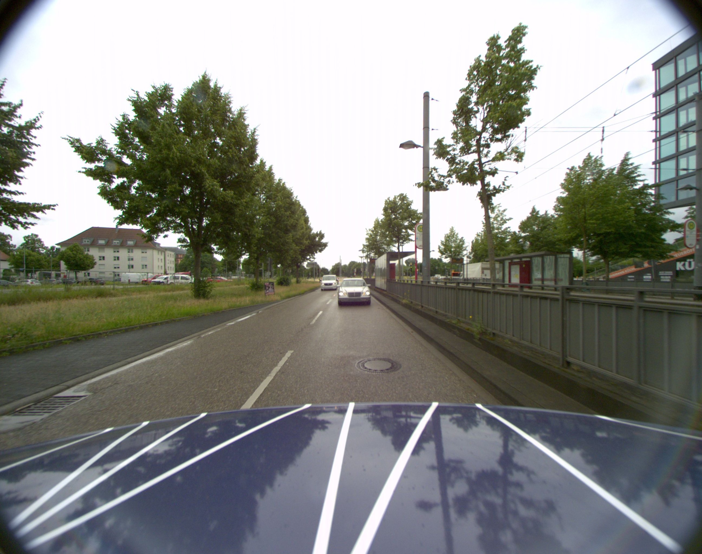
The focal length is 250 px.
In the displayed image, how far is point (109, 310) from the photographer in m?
9.67

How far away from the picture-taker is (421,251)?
36.1 feet

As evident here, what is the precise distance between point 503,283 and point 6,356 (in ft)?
94.0

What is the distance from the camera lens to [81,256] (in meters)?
68.9

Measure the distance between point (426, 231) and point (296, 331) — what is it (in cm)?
620

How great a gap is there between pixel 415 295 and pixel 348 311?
3702mm

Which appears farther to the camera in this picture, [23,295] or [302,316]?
[23,295]

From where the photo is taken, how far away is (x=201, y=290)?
578 inches

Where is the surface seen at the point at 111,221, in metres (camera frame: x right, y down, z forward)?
(-11.62, -2.82, 11.87)

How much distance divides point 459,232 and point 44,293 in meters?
39.4

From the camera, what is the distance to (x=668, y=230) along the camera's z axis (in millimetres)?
23414

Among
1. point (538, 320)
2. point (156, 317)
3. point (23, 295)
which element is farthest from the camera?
point (23, 295)

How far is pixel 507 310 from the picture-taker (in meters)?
3.79

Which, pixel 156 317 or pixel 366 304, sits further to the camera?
pixel 366 304

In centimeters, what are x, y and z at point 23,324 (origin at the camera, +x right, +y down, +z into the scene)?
(-837, 115, 628)

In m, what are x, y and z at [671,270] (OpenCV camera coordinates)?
(39.35, -1.17, 30.40)

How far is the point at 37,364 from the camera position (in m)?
4.92

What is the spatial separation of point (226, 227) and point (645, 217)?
34950 millimetres

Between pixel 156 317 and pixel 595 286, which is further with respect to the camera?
pixel 595 286

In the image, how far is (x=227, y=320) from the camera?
9.72 m

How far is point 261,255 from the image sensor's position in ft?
82.0

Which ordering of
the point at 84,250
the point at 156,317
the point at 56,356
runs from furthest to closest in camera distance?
the point at 84,250 → the point at 156,317 → the point at 56,356

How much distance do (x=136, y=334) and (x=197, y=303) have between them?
707 cm
